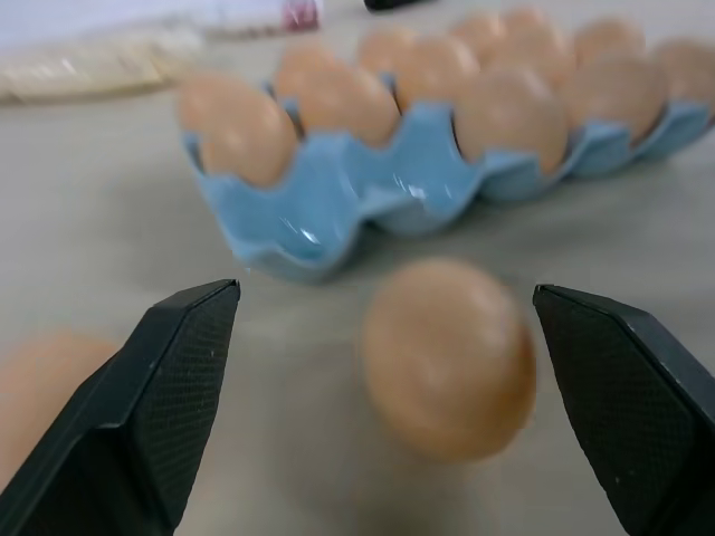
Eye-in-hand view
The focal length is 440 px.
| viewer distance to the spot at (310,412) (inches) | 4.6 |
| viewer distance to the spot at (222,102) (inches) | 6.9 |
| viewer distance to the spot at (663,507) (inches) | 2.5 |
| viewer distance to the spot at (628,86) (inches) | 7.0 |
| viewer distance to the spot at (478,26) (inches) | 9.2 |
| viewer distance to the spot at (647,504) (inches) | 2.5 |
